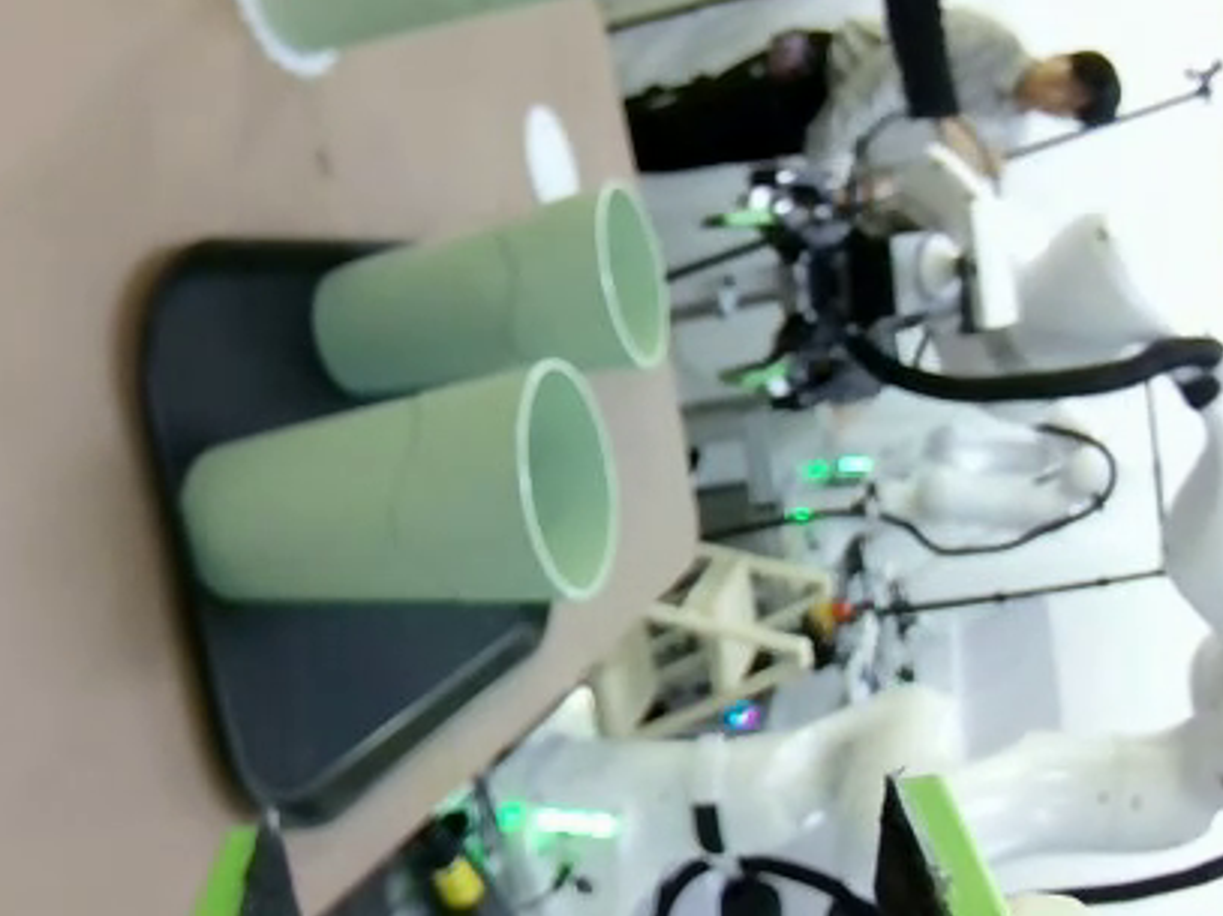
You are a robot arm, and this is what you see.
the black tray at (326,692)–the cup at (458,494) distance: 18.6 cm.
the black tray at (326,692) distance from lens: 50.5 cm.
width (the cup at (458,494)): 7.2 cm.
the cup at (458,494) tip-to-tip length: 17.1 cm.
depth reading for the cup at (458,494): 36.6 cm.
